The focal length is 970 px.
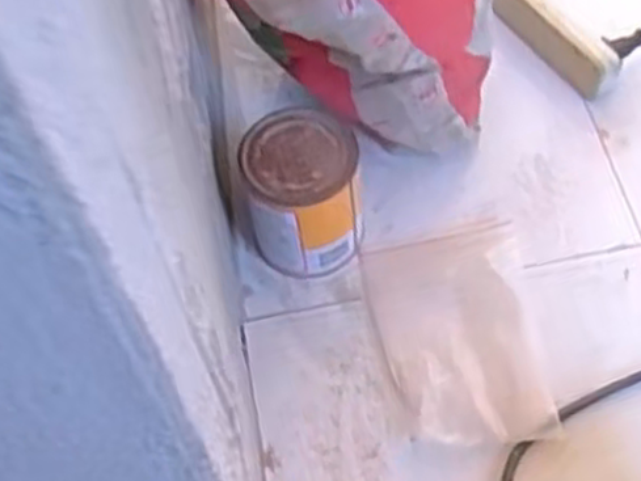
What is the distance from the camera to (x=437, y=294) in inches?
28.19

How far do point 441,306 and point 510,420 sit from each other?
0.10m

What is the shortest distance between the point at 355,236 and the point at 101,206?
48.4 cm

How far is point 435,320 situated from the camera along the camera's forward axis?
0.70 m

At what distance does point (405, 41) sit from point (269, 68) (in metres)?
0.47

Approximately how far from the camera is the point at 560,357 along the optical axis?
2.231 feet

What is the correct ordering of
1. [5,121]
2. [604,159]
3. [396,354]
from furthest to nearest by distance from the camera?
[604,159] > [396,354] > [5,121]

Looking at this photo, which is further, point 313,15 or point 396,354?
point 396,354

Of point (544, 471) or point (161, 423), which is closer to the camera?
point (161, 423)

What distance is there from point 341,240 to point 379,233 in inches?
1.98

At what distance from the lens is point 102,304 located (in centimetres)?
27.2

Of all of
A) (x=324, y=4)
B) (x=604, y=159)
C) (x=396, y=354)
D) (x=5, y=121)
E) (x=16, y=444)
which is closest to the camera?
(x=5, y=121)

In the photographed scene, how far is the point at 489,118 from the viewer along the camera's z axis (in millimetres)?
789

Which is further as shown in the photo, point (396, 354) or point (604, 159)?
point (604, 159)

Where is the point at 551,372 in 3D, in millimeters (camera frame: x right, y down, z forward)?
(160, 92, 674)

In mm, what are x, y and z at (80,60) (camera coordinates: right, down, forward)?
(-65, -48, 263)

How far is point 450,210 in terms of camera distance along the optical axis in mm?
754

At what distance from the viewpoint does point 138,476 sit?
15.39 inches

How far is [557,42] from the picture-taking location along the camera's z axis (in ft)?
2.64

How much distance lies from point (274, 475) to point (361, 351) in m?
0.11

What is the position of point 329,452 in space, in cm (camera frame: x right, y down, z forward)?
(0.6, 14.4, 66.1)

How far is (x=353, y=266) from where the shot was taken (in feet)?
2.42

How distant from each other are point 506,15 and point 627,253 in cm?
23.0
